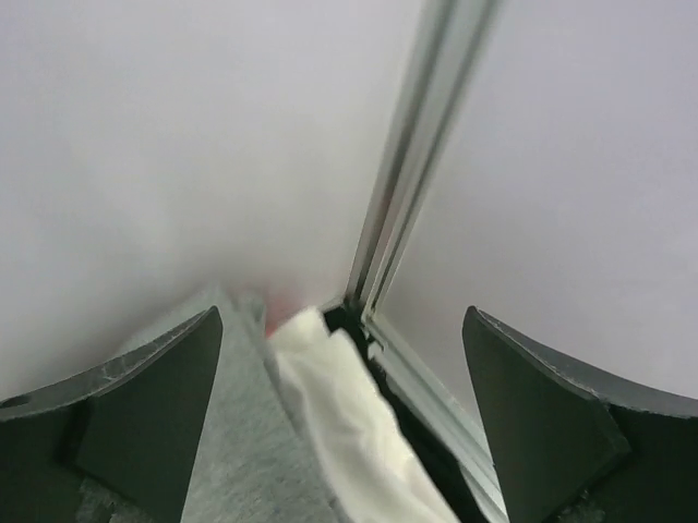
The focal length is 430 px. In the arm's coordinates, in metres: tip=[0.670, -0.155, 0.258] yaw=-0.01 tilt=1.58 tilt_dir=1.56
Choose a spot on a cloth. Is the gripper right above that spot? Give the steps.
Cloth: at (376, 476)
Spot straight below the gripper: (317, 430)
Gap right in the image ≈ 0.031 m
Gap up in the image ≈ -0.023 m
Image right, in the arm's axes = (cos(yaw), sin(yaw)) = (cos(-0.01), sin(-0.01)) = (1.000, -0.010)
Image up, in the arm's axes = (-sin(yaw), cos(yaw)) = (0.010, 1.000)
Move = gap right × image right + gap up × image up = 0.031 × (1.000, -0.010) + (-0.023) × (0.010, 1.000) = (0.031, -0.023) m
Goal = tip + move = (0.670, -0.155) + (0.031, -0.023) = (0.701, -0.178) m
Distance to move = √(0.031² + (-0.023)²) = 0.039 m
Lined up (within 0.02 m)? 0.039 ≥ 0.02, so no
